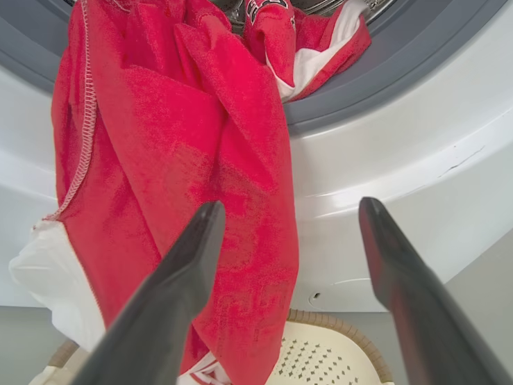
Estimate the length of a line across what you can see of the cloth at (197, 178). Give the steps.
True size ≈ 14.3 cm
Edges: (54, 136), (293, 206)
Size in pixels = √((293 - 54)² + (206 - 136)²) = 249 px
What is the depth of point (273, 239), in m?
0.215
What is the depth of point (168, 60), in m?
0.181
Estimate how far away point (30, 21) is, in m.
0.208
